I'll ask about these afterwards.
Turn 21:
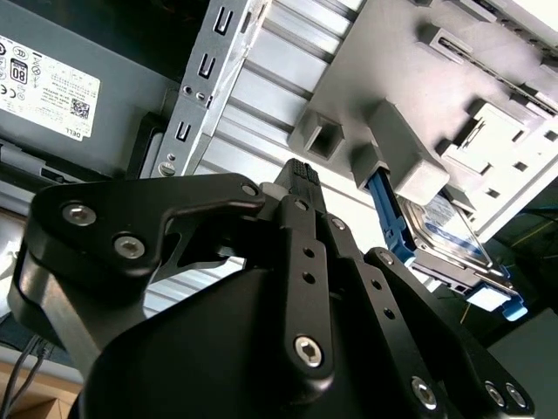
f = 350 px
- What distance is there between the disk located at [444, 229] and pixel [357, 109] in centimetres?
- Approx. 14.3 cm.
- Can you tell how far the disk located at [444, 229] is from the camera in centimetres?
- Approx. 29.4 cm.
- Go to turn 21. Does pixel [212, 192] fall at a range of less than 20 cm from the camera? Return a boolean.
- True
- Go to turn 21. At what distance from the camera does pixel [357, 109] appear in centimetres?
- Approx. 34.6 cm.
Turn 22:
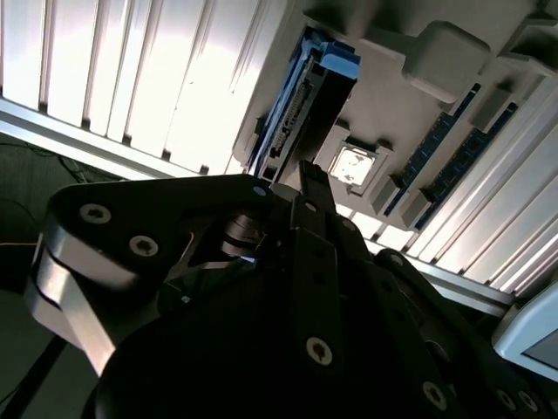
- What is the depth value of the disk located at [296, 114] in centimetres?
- Approx. 16.2 cm.
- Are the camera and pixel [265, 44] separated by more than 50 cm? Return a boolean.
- False
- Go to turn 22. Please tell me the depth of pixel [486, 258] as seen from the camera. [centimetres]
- Approx. 39.7 cm.
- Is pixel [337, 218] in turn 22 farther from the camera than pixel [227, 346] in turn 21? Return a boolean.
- True
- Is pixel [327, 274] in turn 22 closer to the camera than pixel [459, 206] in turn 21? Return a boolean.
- True
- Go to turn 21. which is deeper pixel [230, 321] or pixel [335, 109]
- Pixel [335, 109].
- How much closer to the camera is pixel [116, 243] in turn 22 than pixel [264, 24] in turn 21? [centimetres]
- 24.0 cm.
